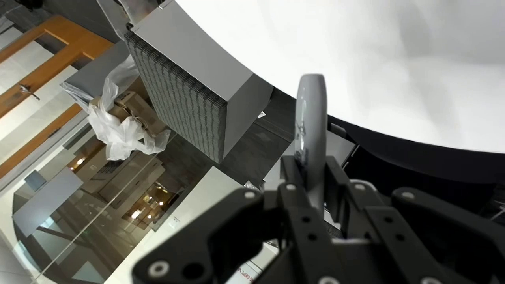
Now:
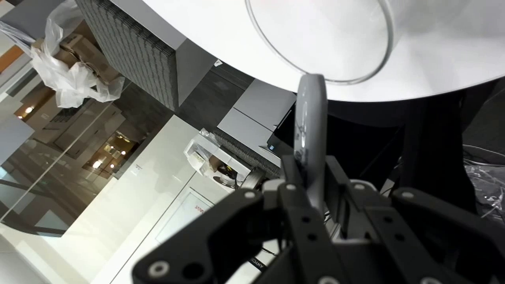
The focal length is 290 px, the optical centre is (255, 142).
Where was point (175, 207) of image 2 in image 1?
hidden
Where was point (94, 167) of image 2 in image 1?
[133, 217]
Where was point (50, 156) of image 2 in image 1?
[94, 206]
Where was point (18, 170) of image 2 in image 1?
[64, 219]
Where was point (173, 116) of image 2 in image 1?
[212, 167]
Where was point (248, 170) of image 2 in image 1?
hidden
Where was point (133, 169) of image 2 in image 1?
[171, 221]
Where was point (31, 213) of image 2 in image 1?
[70, 263]
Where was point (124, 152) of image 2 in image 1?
[161, 203]
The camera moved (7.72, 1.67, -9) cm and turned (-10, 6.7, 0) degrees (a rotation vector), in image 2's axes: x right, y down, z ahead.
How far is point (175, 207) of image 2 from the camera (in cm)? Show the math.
In image 1: hidden, so can't triangulate
Depth by eye ≈ 377.4 cm
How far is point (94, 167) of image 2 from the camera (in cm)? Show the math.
In image 1: (133, 217)
Lens distortion: small
Without the rotation = (133, 217) rotated by (10, -6.7, 0) degrees = (95, 168)
Parallax in x = 95 - 94 = 1 px, too small to triangulate
Depth by eye ≈ 418.6 cm
